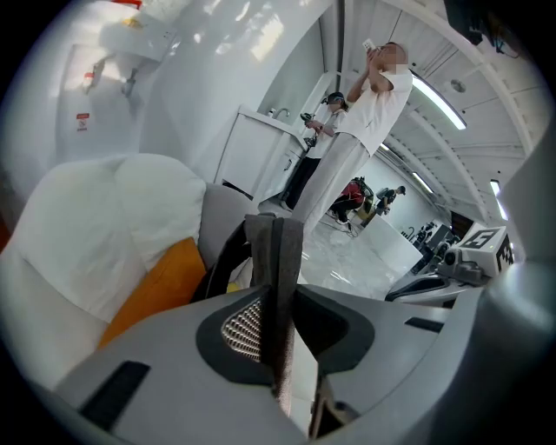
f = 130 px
From the grey backpack strap at pixel <274, 253> to the white cabinet at pixel <256, 161> it is 99.7 cm.
The range from the camera to the white cabinet at pixel <256, 161> is 95.3 cm.
Along the camera's viewing axis, the grey backpack strap at pixel <274, 253> is 10.9 cm out.
The z-distance from the camera to the spot at pixel <274, 205> is 166.6 cm.
In camera coordinates, the spot at pixel <286, 193> has a depth of 176.8 cm.
Along the camera's viewing axis, the spot at pixel <344, 181> is 69.1 cm out.
From the lens, the spot at pixel <325, 297> is about 7.8 cm away.
The estimated depth of the spot at pixel <378, 176> from the camera is 436.1 cm.
